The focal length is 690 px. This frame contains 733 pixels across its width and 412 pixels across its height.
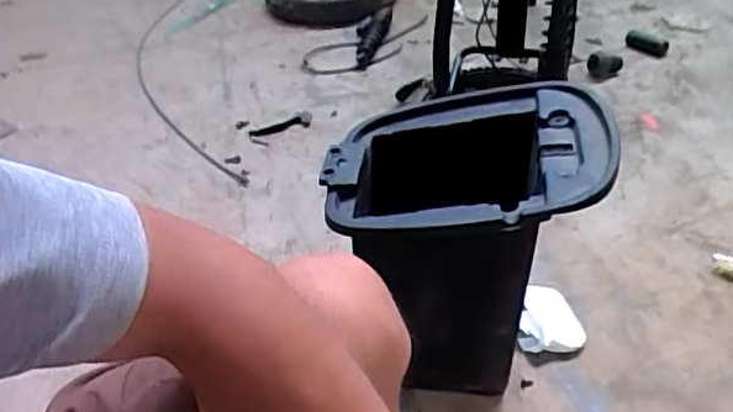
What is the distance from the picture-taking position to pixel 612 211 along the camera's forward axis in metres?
1.098

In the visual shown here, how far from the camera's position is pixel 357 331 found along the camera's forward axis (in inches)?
15.72

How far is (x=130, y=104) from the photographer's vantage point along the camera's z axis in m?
1.470

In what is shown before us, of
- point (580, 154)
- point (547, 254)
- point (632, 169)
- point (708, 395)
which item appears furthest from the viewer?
point (632, 169)

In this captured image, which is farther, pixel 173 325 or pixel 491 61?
pixel 491 61

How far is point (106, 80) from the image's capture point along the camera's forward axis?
1.543 meters

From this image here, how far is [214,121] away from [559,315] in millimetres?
757

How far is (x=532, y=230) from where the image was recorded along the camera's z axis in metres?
0.680

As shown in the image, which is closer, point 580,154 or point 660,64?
point 580,154

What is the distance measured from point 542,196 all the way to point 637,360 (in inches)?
14.94

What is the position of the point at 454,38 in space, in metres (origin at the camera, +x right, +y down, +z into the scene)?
(0.198, -0.376, 1.577)

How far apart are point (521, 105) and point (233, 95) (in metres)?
0.792

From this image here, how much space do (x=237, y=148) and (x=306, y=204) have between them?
19.7 centimetres

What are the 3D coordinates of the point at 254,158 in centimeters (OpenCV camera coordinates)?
(-20.3, -8.6, 125.8)

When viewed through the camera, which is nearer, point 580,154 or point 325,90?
point 580,154

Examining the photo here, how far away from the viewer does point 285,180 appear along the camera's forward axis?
1.215 m

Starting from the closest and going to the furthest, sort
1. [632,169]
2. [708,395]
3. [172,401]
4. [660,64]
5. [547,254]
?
1. [172,401]
2. [708,395]
3. [547,254]
4. [632,169]
5. [660,64]

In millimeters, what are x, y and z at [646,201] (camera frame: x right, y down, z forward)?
(447, -7, 1121)

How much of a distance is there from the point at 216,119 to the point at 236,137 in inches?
2.94

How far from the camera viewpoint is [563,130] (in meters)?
0.738

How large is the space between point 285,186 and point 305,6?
58.6cm

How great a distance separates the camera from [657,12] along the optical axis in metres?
1.655

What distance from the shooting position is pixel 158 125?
140.1cm
